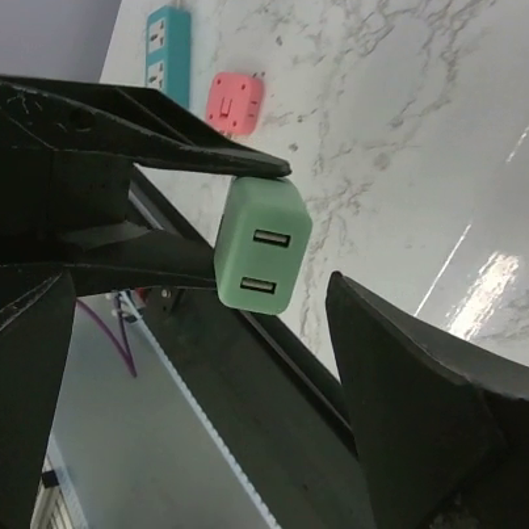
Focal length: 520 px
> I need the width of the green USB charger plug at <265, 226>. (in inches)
1.2 inches
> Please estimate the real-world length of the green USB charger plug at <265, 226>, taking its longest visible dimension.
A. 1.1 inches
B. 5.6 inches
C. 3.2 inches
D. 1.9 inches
D. 1.9 inches
